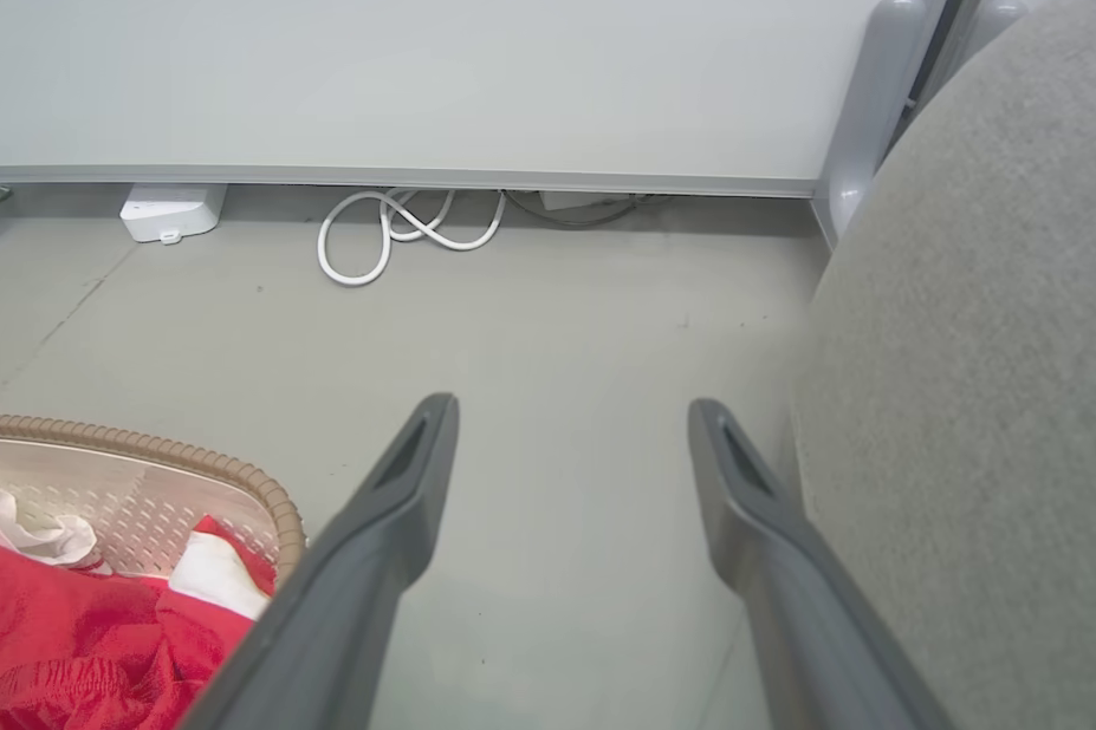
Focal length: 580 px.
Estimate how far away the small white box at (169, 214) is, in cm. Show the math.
Actual size ≈ 10.5 cm
Edges: (120, 214), (220, 214)
Apparent size = 220 - 120 = 100 px
Distance from the camera = focal length * actual size / apparent size = 580 * 10.5 / 100 = 60.9 cm
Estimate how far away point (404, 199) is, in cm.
66.5
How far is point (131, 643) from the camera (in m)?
0.276
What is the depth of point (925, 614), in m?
0.173
